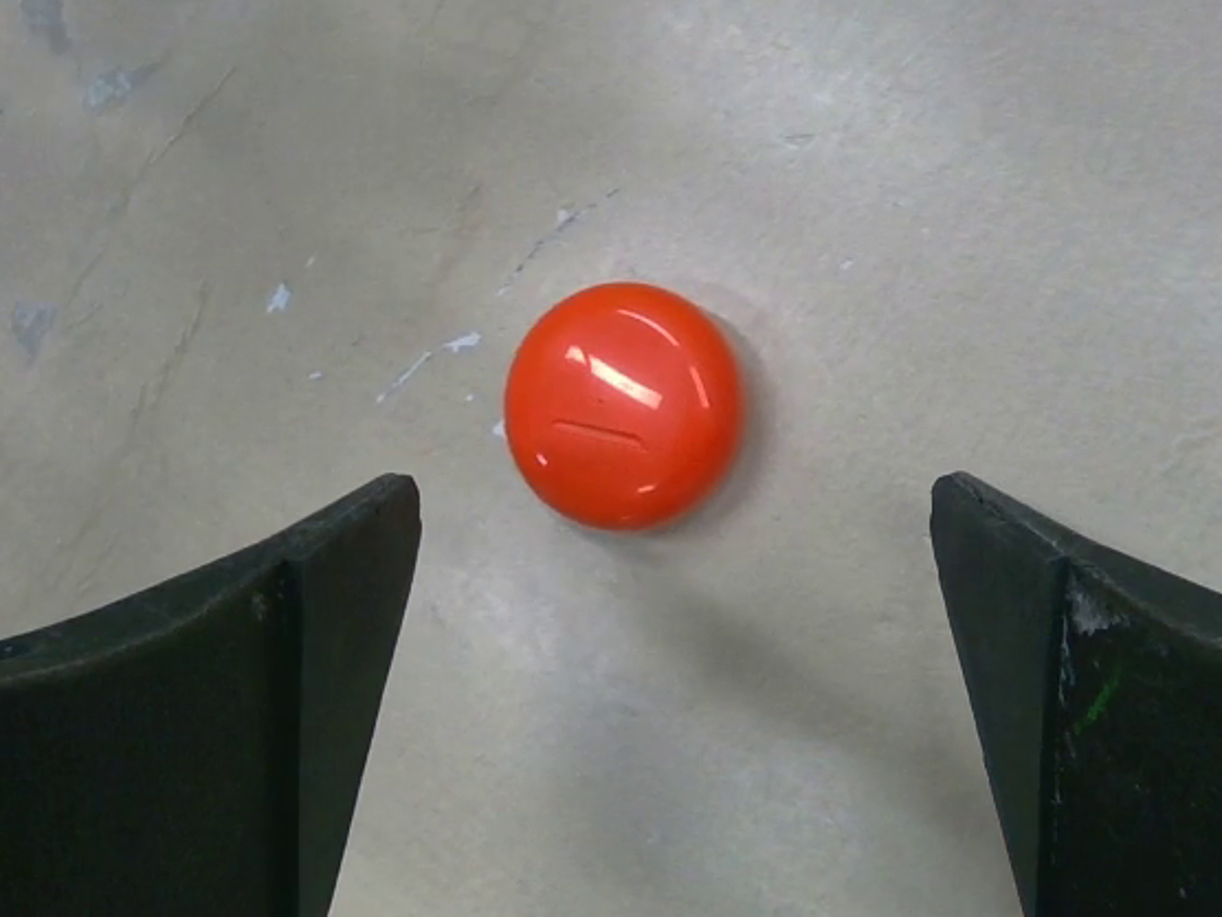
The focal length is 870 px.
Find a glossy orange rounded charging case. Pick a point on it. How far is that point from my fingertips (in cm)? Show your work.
Where the fingertips would meet: at (673, 492), depth ≈ 15.0 cm
Glossy orange rounded charging case: at (625, 390), depth ≈ 16.6 cm
Forward = object depth − fingertip depth = 16.6 − 15.0 = 1.6 cm
Right of the fingertips ≈ -0.9 cm
Down from the fingertips ≈ -1.8 cm
Straight-line distance = √(forward² + right² + down²) = √(1.6² + (-0.9)² + (-1.8)²) = 2.6 cm
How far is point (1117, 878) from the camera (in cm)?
8.8
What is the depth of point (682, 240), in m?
0.185
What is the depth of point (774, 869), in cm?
17.0
